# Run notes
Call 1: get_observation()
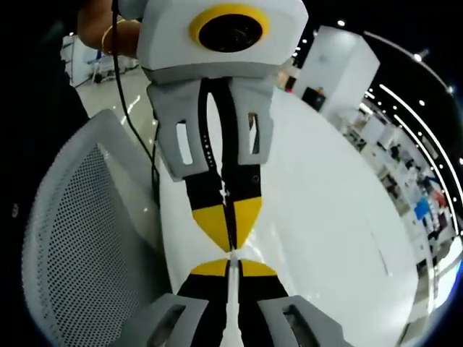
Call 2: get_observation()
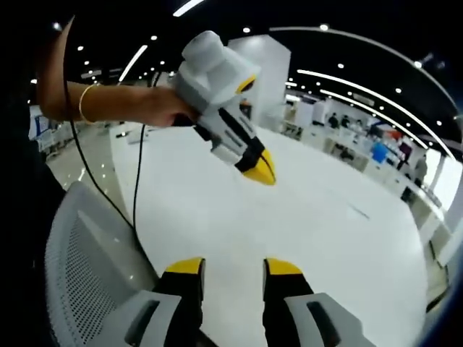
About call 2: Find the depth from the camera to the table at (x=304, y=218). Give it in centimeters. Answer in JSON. {"estimate_cm": 37.6}
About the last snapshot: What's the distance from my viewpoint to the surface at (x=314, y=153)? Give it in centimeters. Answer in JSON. {"estimate_cm": 91.9}
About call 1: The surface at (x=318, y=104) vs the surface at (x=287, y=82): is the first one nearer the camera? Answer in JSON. {"estimate": true}
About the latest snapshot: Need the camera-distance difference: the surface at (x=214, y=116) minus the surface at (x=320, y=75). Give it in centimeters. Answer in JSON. {"estimate_cm": -255.9}
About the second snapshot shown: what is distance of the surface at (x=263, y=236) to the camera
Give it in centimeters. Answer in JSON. {"estimate_cm": 30.7}
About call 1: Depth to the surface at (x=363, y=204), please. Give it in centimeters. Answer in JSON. {"estimate_cm": 41.5}
